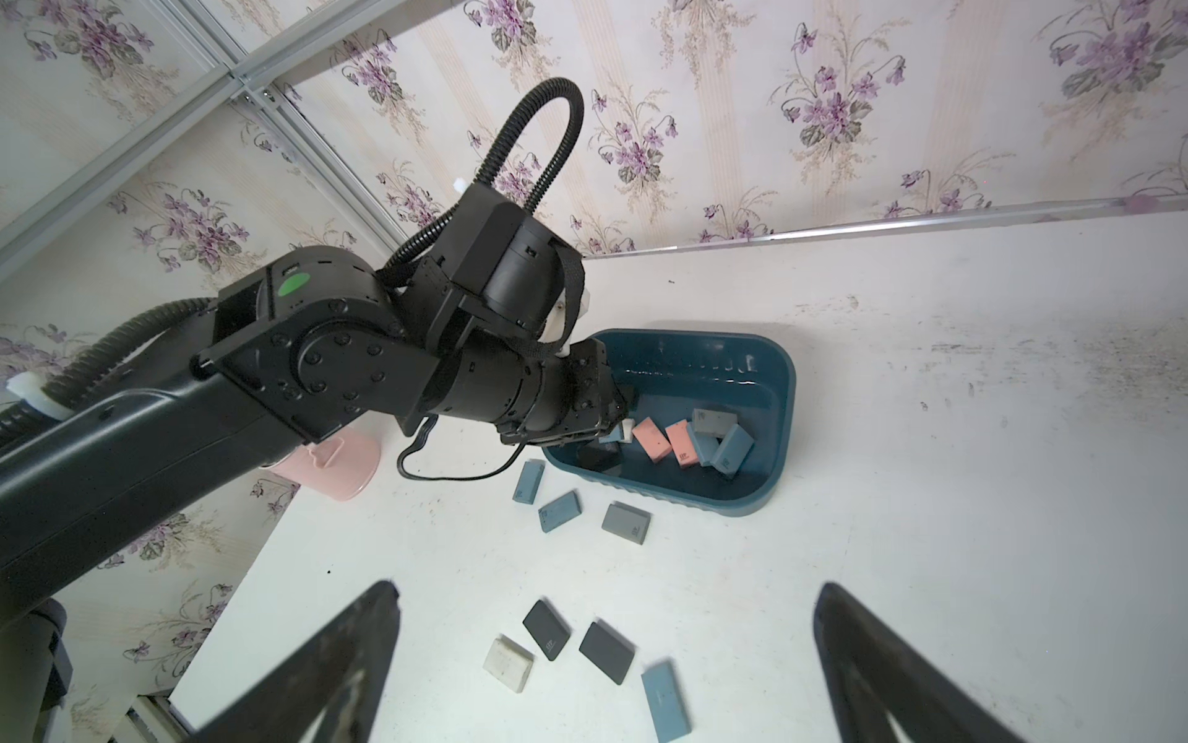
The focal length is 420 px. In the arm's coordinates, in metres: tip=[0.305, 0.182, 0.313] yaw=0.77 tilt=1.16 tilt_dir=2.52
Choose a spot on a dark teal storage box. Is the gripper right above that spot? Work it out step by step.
Dark teal storage box: pixel (732, 373)
Spot straight below the gripper: (751, 684)
Error right in the image ≈ 0.035 m, ignoring height (the point only appears left of the landing spot because of the viewpoint)
Error up in the image ≈ 0.257 m
Image right, in the arm's axes = (cos(yaw), sin(yaw)) = (cos(0.77), sin(0.77)) = (0.718, 0.696)
Image up, in the arm's axes = (-sin(yaw), cos(yaw)) = (-0.696, 0.718)
Move = error right · image right + error up · image up = 0.035 · (0.718, 0.696) + 0.257 · (-0.696, 0.718) = (-0.154, 0.209) m
Goal = tip + move = (0.305, 0.182) + (-0.154, 0.209) = (0.151, 0.391) m
Distance to move = √((-0.154)² + 0.209²) = 0.260 m
Lined up (within 0.02 m)? 0.260 ≥ 0.02, so no
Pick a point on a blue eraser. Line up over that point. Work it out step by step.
Blue eraser: pixel (534, 468)
Spot straight below the gripper: (751, 684)
Error right in the image ≈ -0.206 m
Error up in the image ≈ 0.197 m
Image right, in the arm's axes = (cos(yaw), sin(yaw)) = (cos(0.77), sin(0.77)) = (0.718, 0.696)
Image up, in the arm's axes = (-sin(yaw), cos(yaw)) = (-0.696, 0.718)
Move = error right · image right + error up · image up = -0.206 · (0.718, 0.696) + 0.197 · (-0.696, 0.718) = (-0.285, -0.002) m
Goal = tip + move = (0.305, 0.182) + (-0.285, -0.002) = (0.020, 0.180) m
Distance to move = √((-0.285)² + (-0.002)²) = 0.285 m
Lined up already (within 0.02 m)? 0.285 ≥ 0.02, so no
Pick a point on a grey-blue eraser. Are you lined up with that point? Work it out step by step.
Grey-blue eraser: pixel (666, 705)
Spot straight below the gripper: (751, 684)
Error right in the image ≈ -0.066 m
Error up in the image ≈ -0.012 m
Image right, in the arm's axes = (cos(yaw), sin(yaw)) = (cos(0.77), sin(0.77)) = (0.718, 0.696)
Image up, in the arm's axes = (-sin(yaw), cos(yaw)) = (-0.696, 0.718)
Move = error right · image right + error up · image up = -0.066 · (0.718, 0.696) + (-0.012) · (-0.696, 0.718) = (-0.039, -0.055) m
Goal = tip + move = (0.305, 0.182) + (-0.039, -0.055) = (0.266, 0.127) m
Distance to move = √((-0.039)² + (-0.055)²) = 0.067 m
Lined up (within 0.02 m)? 0.067 ≥ 0.02, so no
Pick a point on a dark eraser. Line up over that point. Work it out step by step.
Dark eraser: pixel (542, 623)
Spot straight below the gripper: (751, 684)
Error right in the image ≈ -0.182 m
Error up in the image ≈ 0.046 m
Image right, in the arm's axes = (cos(yaw), sin(yaw)) = (cos(0.77), sin(0.77)) = (0.718, 0.696)
Image up, in the arm's axes = (-sin(yaw), cos(yaw)) = (-0.696, 0.718)
Move = error right · image right + error up · image up = -0.182 · (0.718, 0.696) + 0.046 · (-0.696, 0.718) = (-0.163, -0.094) m
Goal = tip + move = (0.305, 0.182) + (-0.163, -0.094) = (0.142, 0.088) m
Distance to move = √((-0.163)² + (-0.094)²) = 0.188 m
Lined up already (within 0.02 m)? 0.188 ≥ 0.02, so no
